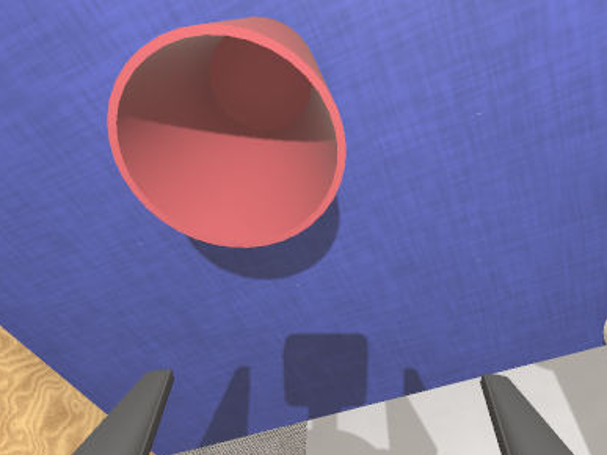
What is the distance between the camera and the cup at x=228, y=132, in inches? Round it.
The cup at x=228, y=132 has a depth from the camera of 10 inches.
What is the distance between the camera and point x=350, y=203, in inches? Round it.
Point x=350, y=203 has a depth from the camera of 11 inches.
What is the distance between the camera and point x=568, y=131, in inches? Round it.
Point x=568, y=131 has a depth from the camera of 10 inches.
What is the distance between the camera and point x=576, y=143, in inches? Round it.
Point x=576, y=143 has a depth from the camera of 10 inches.
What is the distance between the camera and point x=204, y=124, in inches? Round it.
Point x=204, y=124 has a depth from the camera of 9 inches.
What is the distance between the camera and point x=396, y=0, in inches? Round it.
Point x=396, y=0 has a depth from the camera of 9 inches.
